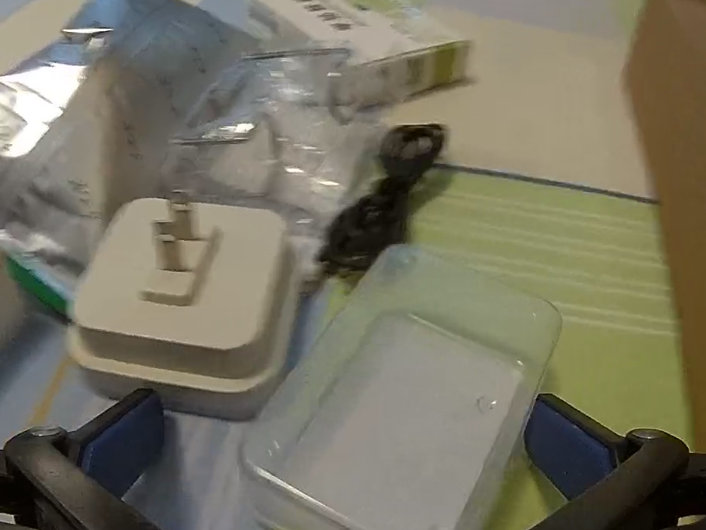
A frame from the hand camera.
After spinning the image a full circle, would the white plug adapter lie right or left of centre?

left

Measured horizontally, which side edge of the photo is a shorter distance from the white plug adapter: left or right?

left

